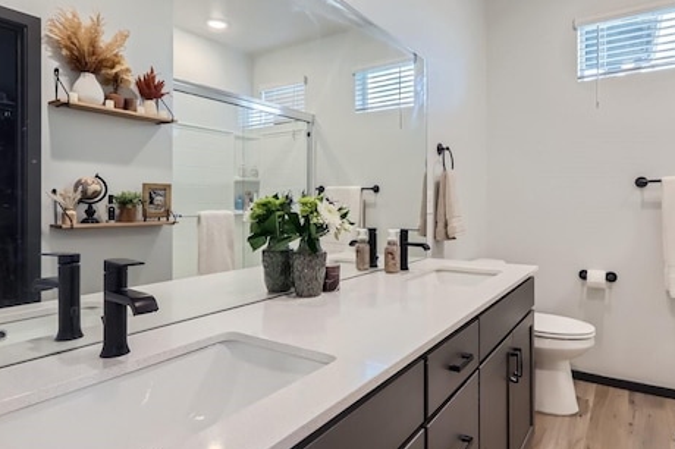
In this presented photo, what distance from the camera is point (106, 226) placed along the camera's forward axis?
100cm

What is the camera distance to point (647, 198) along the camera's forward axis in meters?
2.45

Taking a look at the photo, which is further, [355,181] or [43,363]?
[355,181]

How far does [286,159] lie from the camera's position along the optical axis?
147cm

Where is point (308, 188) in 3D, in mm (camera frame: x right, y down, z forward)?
(-94, -128, 1548)

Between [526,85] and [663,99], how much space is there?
80 centimetres

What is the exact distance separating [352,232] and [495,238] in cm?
163

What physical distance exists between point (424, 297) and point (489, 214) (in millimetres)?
1864

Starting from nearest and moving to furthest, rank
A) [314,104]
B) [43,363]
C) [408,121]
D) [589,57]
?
1. [43,363]
2. [314,104]
3. [408,121]
4. [589,57]

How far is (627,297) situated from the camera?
2.54 meters

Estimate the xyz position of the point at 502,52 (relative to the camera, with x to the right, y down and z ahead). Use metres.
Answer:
(1.15, -1.20, 2.92)

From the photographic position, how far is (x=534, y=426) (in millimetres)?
2083

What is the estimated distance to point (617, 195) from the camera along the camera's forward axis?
2543 millimetres

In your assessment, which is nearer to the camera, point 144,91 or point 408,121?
point 144,91

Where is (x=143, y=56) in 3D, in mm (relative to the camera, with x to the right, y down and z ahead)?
(-445, -391, 1048)

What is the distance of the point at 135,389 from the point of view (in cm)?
84

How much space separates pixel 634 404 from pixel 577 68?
2.02 metres

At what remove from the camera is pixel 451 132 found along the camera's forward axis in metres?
2.51

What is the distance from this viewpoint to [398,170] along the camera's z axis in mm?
2083

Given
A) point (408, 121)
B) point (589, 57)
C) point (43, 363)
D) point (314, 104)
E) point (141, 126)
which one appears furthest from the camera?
point (589, 57)

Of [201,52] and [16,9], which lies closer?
[16,9]

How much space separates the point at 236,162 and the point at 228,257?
28 cm

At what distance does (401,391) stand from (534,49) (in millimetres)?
2714
